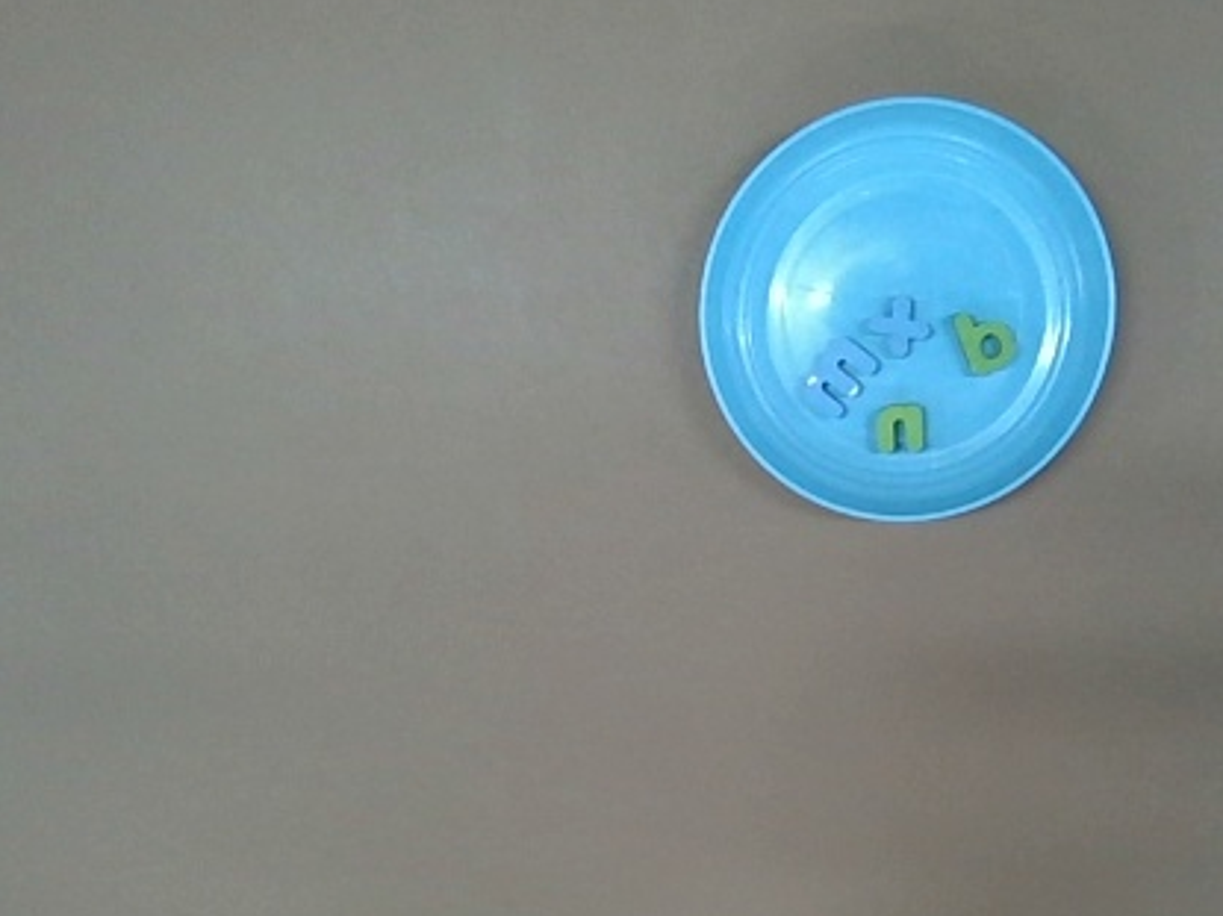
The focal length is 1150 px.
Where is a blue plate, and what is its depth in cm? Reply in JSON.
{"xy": [912, 290], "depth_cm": 56.6}
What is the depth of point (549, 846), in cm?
65.7
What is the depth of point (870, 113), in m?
0.535
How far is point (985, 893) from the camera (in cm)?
63.9
